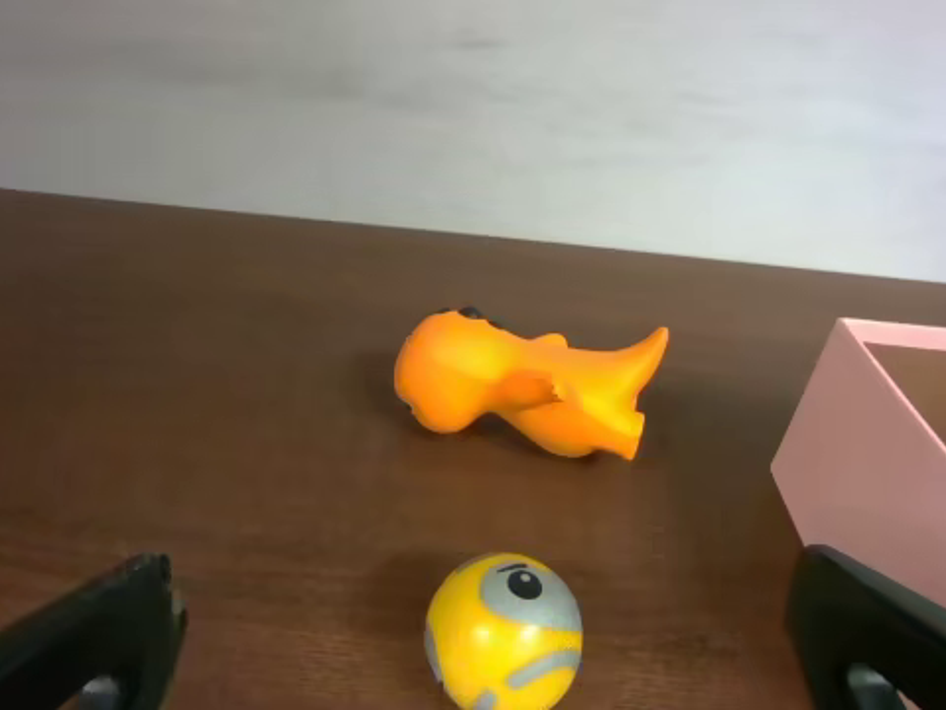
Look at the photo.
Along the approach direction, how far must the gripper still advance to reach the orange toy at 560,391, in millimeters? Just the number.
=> 210
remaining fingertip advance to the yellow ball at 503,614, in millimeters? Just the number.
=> 88
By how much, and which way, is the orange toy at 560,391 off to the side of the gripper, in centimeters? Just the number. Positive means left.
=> -3.4
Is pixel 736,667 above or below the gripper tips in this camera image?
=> below
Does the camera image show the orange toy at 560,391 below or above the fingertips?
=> above
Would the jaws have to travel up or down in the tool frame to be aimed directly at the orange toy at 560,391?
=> down
